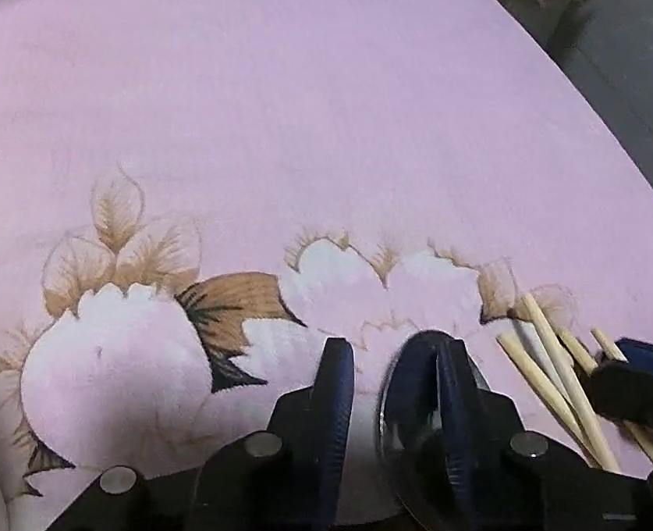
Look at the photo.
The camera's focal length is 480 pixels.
Looking through the camera, the spot at (338,80) is about 196 millimetres away.
The difference in camera distance, the spot at (607,227) minus the spot at (351,256), is 41 millimetres.
From the viewpoint, the spot at (647,443) is farther than the spot at (407,507) by approximately 20 millimetres.
As far as I can tell, the spot at (378,252) is 151 millimetres from the camera.
The spot at (282,239) sits 144 millimetres from the camera.
